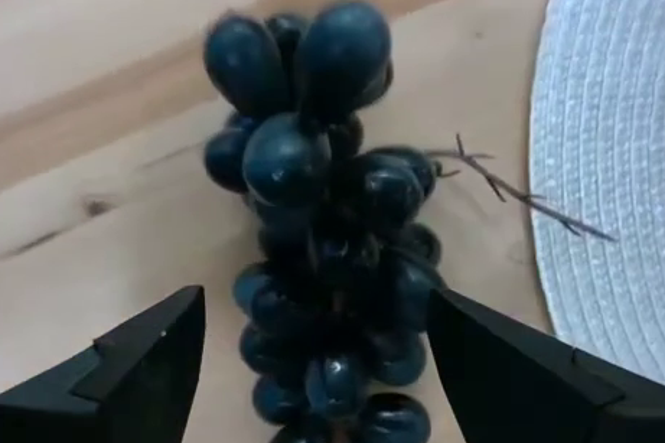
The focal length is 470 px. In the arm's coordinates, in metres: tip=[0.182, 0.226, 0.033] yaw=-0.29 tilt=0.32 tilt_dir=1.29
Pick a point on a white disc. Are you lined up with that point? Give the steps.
White disc: at (654, 182)
Going straight down, the gripper lands at: (322, 300)
Gap right in the picture ≈ 0.110 m
Gap up in the picture ≈ 0.033 m
Picture right, in the arm's axes = (cos(yaw), sin(yaw)) = (cos(-0.29), sin(-0.29)) = (0.958, -0.286)
Picture up, in the arm's axes = (-sin(yaw), cos(yaw)) = (0.286, 0.958)
Move = gap right × picture right + gap up × picture up = 0.110 × (0.958, -0.286) + 0.033 × (0.286, 0.958) = (0.115, 0.000) m
Target = tip + move = (0.182, 0.226) + (0.115, 0.000) = (0.297, 0.226) m
Distance to move = √(0.115² + 0.000²) = 0.115 m
Lined up (within 0.02 m)? 0.115 ≥ 0.02, so no
